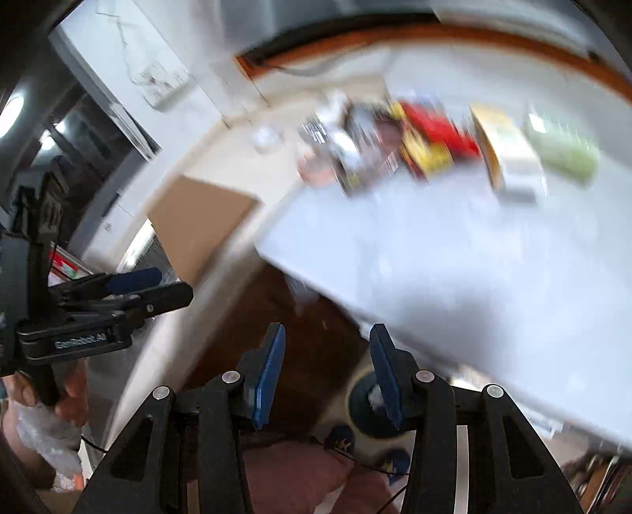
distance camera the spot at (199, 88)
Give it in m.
0.566m.
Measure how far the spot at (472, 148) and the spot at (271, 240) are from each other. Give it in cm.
26.4cm.
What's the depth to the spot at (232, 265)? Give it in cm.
30.9cm.
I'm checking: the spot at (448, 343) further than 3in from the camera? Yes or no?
Yes.
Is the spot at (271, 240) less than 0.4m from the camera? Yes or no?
Yes.
